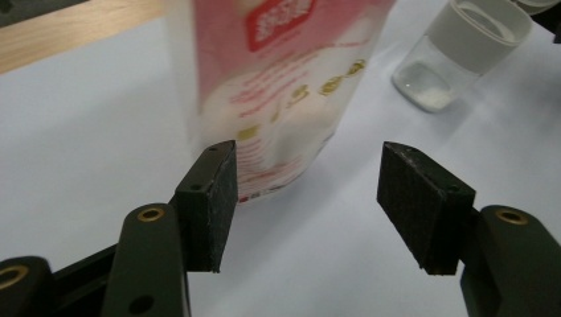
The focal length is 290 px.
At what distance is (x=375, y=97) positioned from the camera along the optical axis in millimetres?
326

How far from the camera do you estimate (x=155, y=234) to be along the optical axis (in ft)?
0.205

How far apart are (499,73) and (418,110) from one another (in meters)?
0.169

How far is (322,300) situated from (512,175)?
0.860ft

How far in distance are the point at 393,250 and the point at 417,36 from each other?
306mm

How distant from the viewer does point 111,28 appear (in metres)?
0.318

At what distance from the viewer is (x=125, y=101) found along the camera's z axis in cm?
26.0

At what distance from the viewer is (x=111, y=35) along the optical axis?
12.36 inches

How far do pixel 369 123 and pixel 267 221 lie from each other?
0.156m

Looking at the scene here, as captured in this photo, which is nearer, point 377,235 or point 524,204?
point 377,235

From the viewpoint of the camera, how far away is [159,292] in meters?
0.048

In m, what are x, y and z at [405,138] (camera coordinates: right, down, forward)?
(0.134, -0.022, 0.307)

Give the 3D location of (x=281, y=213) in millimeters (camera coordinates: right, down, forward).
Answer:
(0, 45, 239)

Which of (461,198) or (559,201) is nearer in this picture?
(461,198)

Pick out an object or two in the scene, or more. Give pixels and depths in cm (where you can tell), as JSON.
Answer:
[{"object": "jar", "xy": [462, 53], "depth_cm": 26.0}, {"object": "pouch", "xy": [278, 85]}]

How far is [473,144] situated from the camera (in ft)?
1.062

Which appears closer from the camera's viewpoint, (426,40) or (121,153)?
(121,153)

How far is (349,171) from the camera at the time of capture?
0.273 metres
